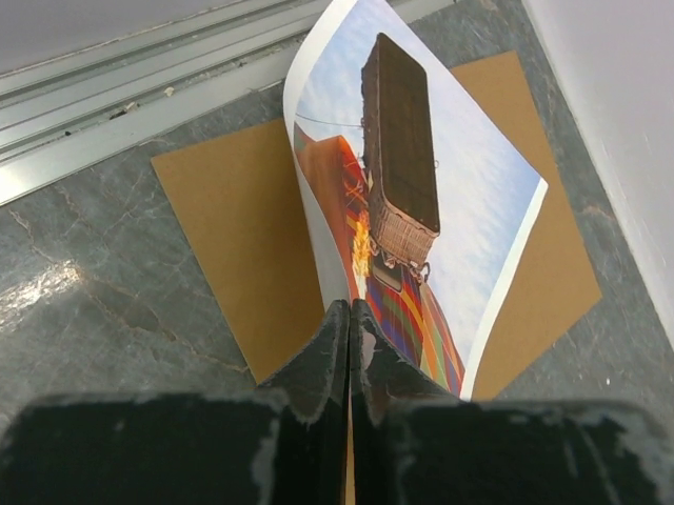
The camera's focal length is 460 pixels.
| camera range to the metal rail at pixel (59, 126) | 293 mm |
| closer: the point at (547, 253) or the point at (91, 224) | the point at (91, 224) |
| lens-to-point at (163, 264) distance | 300 mm |
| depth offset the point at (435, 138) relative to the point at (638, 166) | -136 mm |
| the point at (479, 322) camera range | 419 mm |
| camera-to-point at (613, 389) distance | 530 mm |
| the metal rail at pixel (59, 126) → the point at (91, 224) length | 68 mm |
